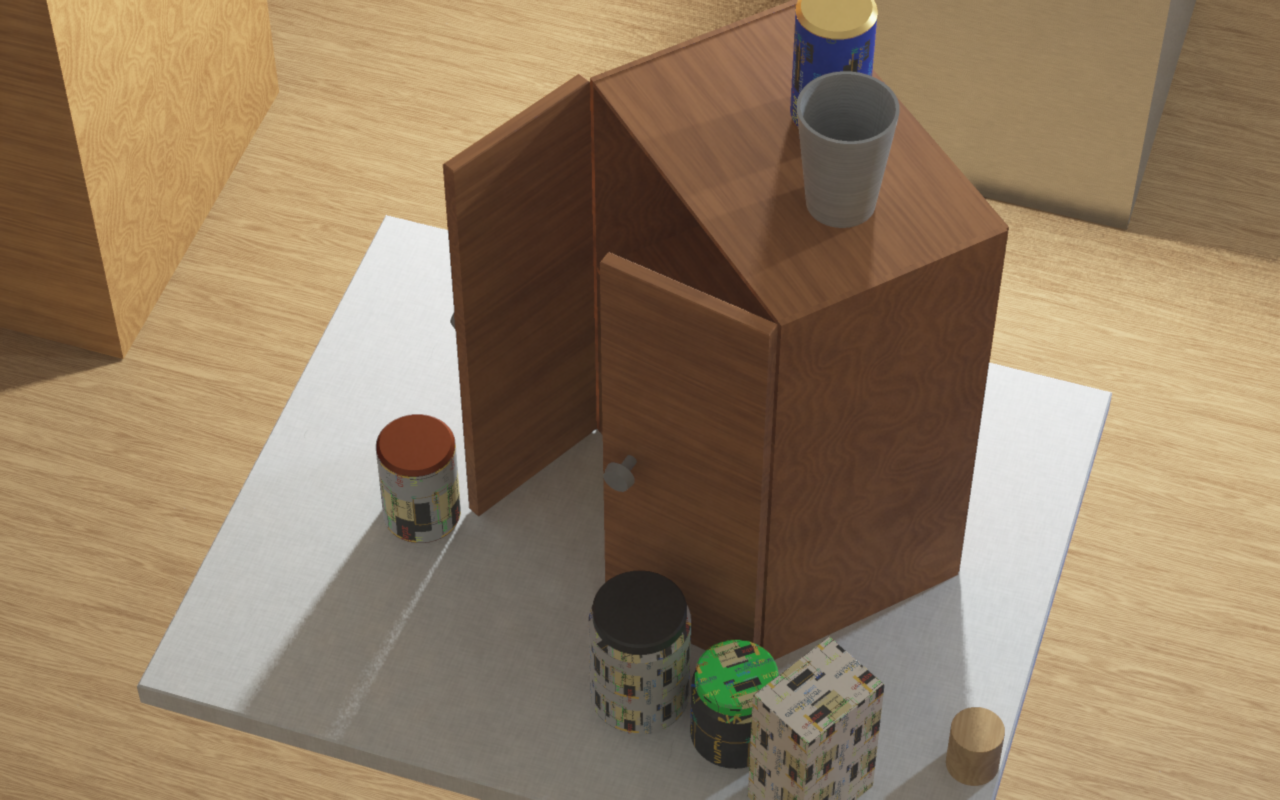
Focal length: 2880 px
The distance separating the jar at (639, 652) and the can at (418, 478) is roughly 0.29 m.
The surface at (668, 40) lies at a distance from the surface at (275, 479) of about 1.47 m.
Of the can at (418, 478) and the cup at (845, 144), nearest the camera position is the cup.
In this image, the depth of the jar at (639, 652) is roughly 2.48 m.
As far as I can tell, the surface at (37, 82) is 3.31 m from the camera.
The range offset of the surface at (668, 40) beyond the surface at (275, 479) is 1.29 m.
Measured from the camera, the surface at (665, 6) is 4.10 m away.
